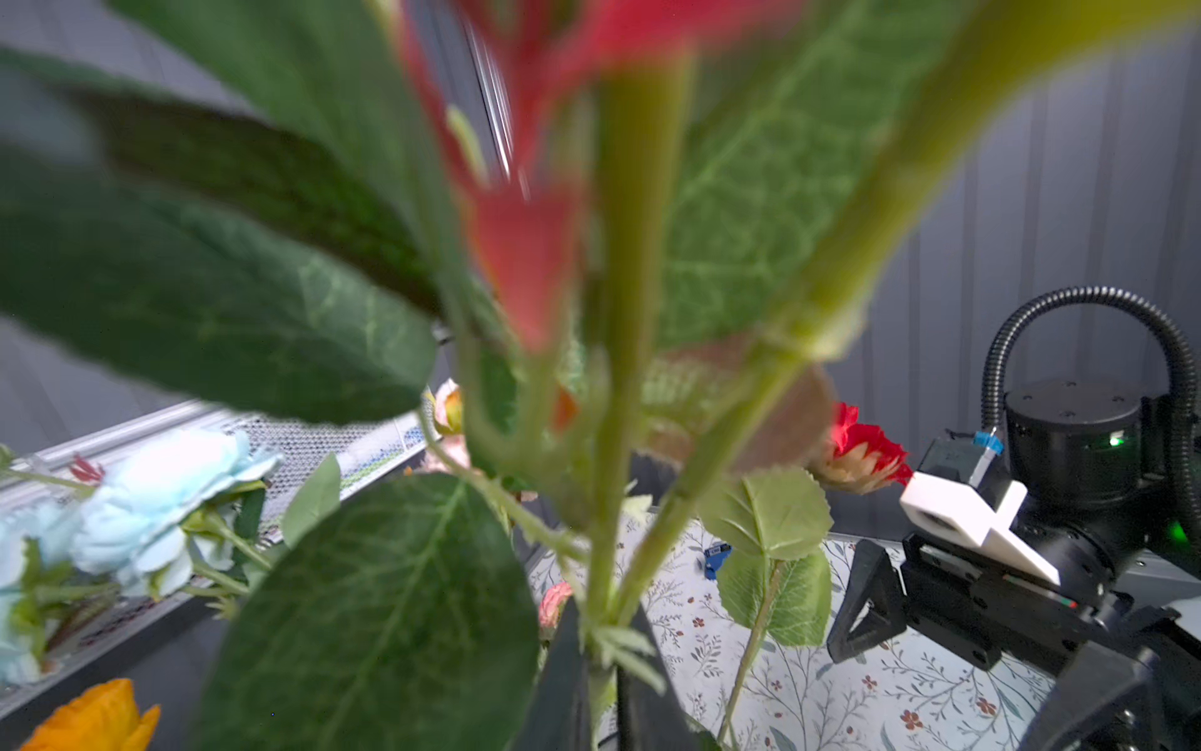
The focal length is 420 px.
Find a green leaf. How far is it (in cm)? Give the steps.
Pixel: (765, 512)
Edge pixels: (707, 530), (827, 504)
Size in pixels = √((827 - 707)² + (530 - 504)²) = 123 px
Actual size ≈ 6.9 cm
Distance from the camera = focal length × actual size / size in pixels = 420 × 6.9 / 123 = 23.6 cm
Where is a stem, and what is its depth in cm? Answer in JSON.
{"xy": [777, 569], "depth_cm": 24.9}
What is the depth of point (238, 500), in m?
0.212
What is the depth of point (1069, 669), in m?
0.207
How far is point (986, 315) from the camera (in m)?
0.551
